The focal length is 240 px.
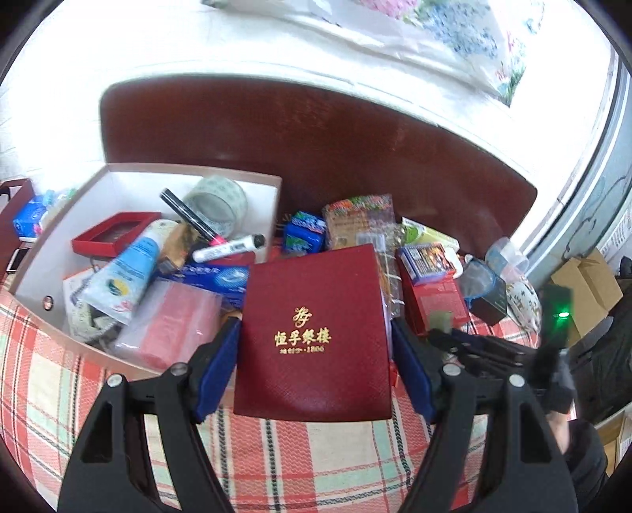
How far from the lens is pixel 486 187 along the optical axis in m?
0.360

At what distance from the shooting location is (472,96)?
0.874 feet

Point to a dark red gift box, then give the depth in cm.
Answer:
(316, 336), 9.8 cm

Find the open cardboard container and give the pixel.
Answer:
(273,190)

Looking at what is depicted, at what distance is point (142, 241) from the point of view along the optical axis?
204 millimetres

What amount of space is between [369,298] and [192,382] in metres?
0.078

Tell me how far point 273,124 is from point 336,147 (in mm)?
90

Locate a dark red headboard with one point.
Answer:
[316, 138]

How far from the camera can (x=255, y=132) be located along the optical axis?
0.278 metres

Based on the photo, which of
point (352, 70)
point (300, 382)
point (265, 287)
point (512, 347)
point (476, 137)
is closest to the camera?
point (300, 382)

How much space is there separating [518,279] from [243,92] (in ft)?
2.076

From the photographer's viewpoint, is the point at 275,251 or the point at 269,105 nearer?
the point at 269,105

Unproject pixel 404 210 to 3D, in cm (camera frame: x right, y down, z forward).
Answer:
(15.0, -8.1, 39.1)

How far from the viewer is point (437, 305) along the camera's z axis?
31.8cm

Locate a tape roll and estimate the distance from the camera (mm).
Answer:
(217,201), 279 mm

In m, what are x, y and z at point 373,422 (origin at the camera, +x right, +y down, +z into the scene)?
(0.067, 0.195, 0.232)

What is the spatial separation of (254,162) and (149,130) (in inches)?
6.58

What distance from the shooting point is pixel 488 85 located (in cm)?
20.7

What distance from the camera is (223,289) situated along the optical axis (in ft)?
0.759

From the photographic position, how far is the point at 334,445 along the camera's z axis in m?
0.205

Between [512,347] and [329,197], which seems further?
[329,197]
